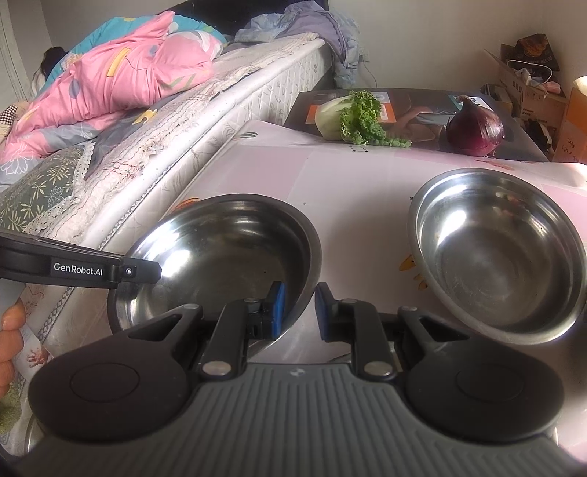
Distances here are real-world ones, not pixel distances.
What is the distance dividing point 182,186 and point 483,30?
1.688m

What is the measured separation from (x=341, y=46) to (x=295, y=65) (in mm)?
383

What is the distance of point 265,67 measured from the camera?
2.269ft

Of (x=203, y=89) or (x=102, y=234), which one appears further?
(x=203, y=89)

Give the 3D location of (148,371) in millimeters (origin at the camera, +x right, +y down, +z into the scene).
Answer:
(-34, 34, 50)

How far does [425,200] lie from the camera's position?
0.201m

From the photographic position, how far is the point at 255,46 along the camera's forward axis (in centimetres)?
94.8

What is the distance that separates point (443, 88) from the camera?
4.353 ft

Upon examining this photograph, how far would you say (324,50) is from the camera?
3.758ft

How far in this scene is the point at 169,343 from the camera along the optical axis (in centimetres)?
6.3

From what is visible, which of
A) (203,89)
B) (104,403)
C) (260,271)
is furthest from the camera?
(203,89)

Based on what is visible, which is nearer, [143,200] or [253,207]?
[253,207]

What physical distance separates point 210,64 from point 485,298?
0.834 meters

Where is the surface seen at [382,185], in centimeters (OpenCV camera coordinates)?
(9.2, -4.2, 28.2)

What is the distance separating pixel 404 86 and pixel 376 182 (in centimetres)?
148.9

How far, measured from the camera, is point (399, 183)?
0.915 feet

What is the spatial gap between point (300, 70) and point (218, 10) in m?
0.988

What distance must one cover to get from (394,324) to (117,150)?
0.496 metres

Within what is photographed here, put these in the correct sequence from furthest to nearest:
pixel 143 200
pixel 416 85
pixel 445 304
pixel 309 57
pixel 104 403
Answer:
pixel 416 85 → pixel 309 57 → pixel 143 200 → pixel 445 304 → pixel 104 403

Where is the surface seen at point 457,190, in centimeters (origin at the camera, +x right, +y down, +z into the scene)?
(14.1, -3.0, 21.0)

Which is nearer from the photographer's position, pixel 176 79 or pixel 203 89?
pixel 203 89

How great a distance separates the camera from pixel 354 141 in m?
0.388

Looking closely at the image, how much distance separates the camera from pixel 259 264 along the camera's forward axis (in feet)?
0.644
